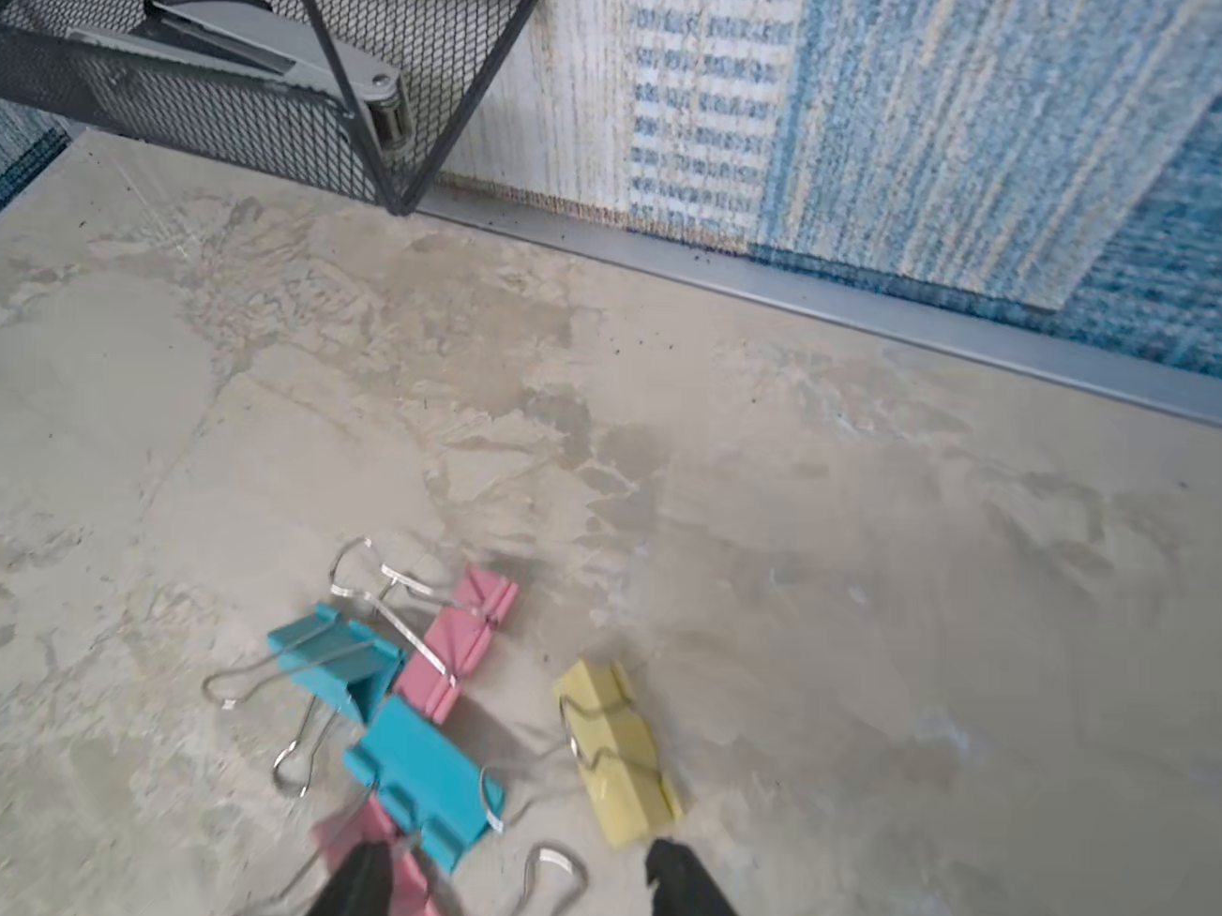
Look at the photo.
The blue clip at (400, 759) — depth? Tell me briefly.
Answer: 0.211 m.
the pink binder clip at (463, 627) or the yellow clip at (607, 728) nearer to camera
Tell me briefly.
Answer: The yellow clip.
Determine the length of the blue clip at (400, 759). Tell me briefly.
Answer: around 0.051 m
